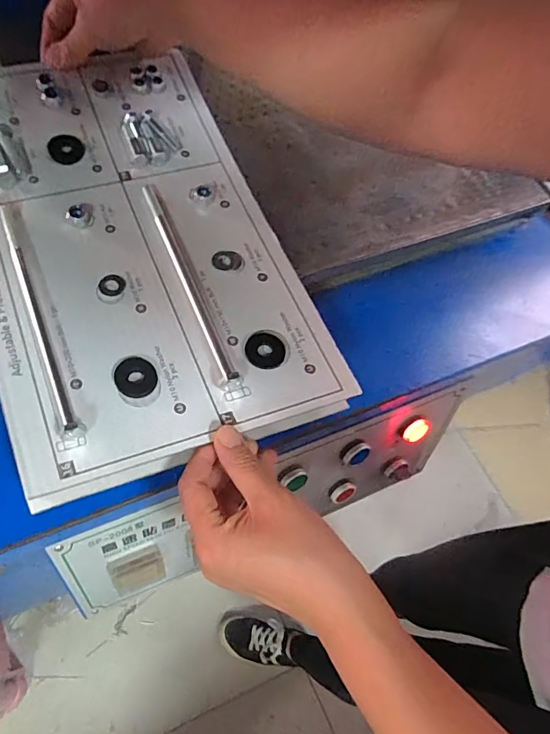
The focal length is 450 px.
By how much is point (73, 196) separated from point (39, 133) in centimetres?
7.6

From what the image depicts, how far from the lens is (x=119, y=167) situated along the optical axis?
16.13 inches

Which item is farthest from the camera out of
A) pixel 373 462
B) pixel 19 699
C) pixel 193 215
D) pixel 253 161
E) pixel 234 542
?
pixel 19 699

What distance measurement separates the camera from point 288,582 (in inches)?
9.60

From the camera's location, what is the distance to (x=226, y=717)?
1044mm

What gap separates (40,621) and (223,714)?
0.541 metres

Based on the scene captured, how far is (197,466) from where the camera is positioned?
28.8cm

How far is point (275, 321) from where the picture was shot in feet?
1.199

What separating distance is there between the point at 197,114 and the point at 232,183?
8.9 cm

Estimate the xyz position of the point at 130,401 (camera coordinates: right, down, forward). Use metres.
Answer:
(-0.104, 0.025, 0.301)

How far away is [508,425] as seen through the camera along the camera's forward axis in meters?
1.775

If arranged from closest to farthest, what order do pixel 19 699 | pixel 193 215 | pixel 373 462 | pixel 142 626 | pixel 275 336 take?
pixel 275 336 → pixel 193 215 → pixel 373 462 → pixel 19 699 → pixel 142 626

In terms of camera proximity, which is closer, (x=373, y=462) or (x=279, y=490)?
(x=279, y=490)

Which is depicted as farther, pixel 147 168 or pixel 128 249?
pixel 147 168

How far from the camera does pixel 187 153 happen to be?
1.423ft

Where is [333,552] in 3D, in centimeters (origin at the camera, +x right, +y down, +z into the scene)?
(3.1, 10.7, 25.4)

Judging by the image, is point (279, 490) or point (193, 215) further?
point (193, 215)

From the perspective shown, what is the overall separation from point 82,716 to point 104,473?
1102 millimetres

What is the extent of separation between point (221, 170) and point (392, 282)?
20.5 cm

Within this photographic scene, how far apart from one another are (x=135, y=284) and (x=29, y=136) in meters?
0.182

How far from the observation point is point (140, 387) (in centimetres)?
30.7

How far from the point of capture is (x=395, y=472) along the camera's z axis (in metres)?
0.551

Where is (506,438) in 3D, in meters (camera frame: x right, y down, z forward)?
(0.774, 0.274, 1.755)
